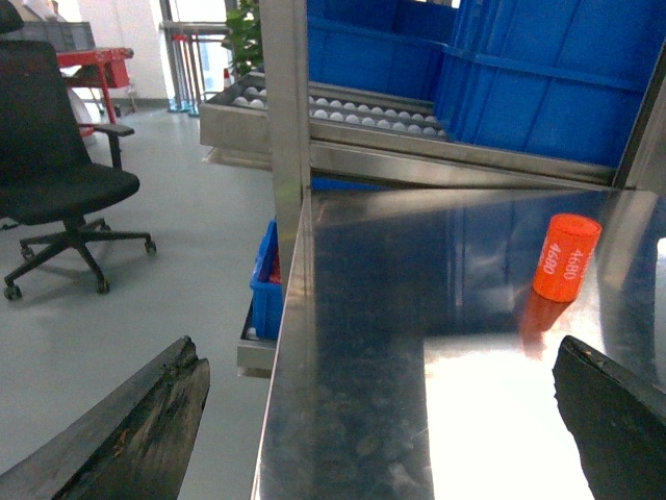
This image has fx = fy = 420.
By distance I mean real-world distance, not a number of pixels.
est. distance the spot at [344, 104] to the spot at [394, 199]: 52 cm
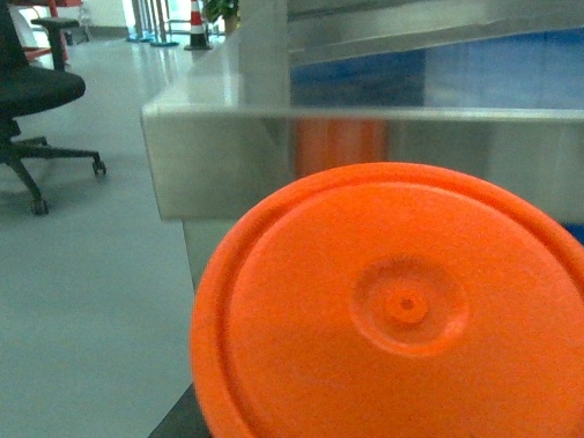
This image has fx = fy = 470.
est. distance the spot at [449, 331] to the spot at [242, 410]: 3 cm
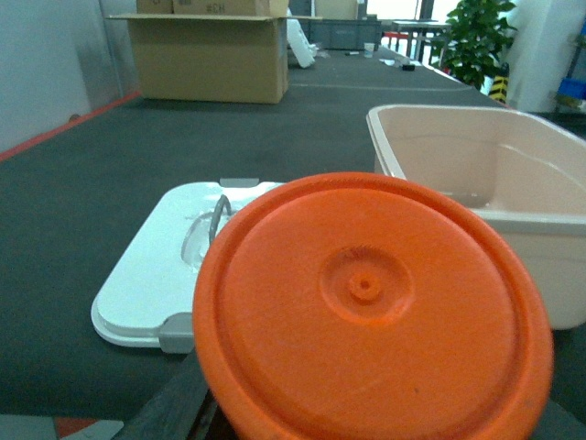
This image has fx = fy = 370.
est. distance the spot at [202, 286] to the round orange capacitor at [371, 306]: 3 cm
